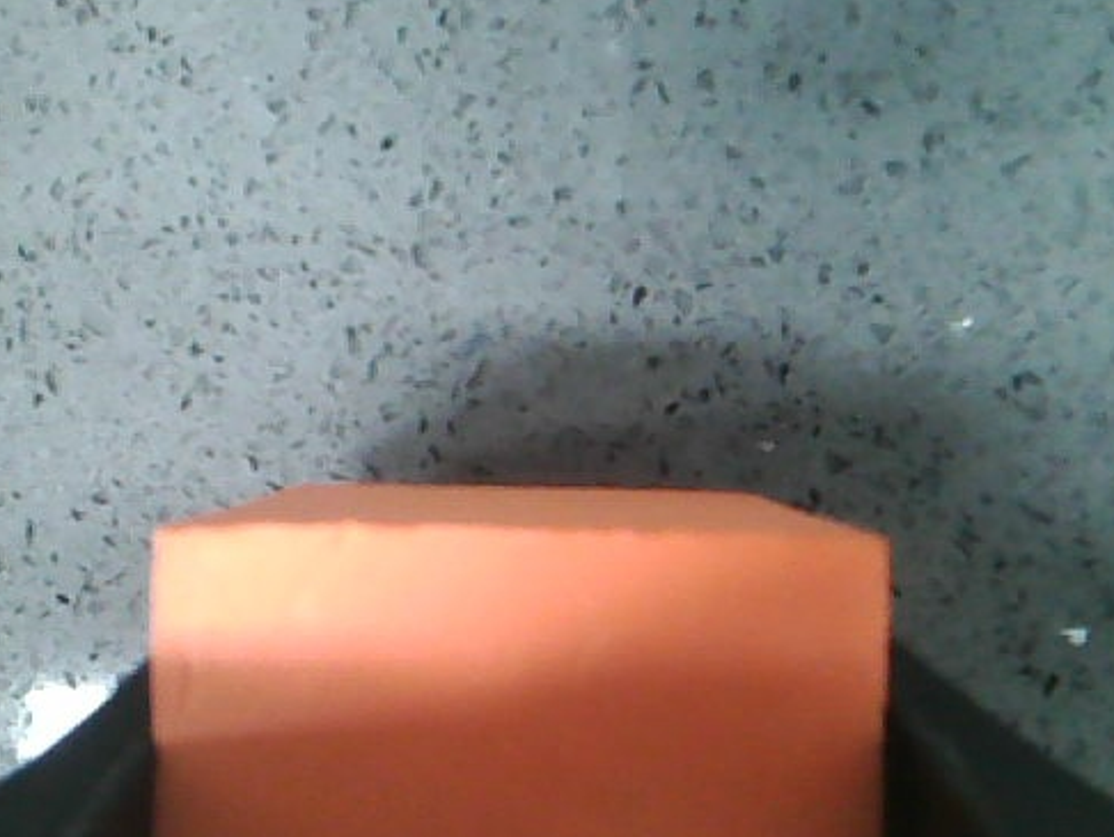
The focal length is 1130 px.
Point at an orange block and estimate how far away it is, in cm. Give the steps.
Position in the image: (459, 716)
Endpoints: (154, 716), (883, 716)
Apparent size = 883 - 154 = 729 px
Physical size ~ 5.6 cm
Depth = focal length * physical size / apparent size = 1130 * 5.6 / 729 = 8.7 cm
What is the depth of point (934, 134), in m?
0.160
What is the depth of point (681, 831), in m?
0.072
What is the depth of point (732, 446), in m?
0.159
